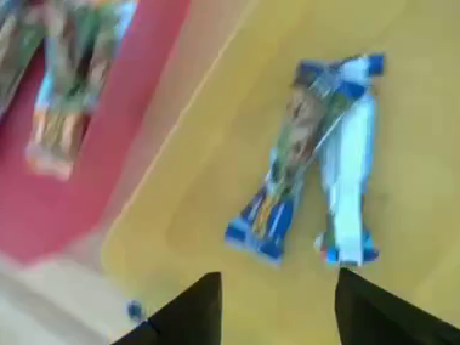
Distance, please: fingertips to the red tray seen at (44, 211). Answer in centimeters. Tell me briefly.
approx 24.9 cm
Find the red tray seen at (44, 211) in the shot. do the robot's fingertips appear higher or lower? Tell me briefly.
The robot's fingertips are lower in the shot.
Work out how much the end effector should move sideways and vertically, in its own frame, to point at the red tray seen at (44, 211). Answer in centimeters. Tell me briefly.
Move 16.1 cm to the left and 4.4 cm down.
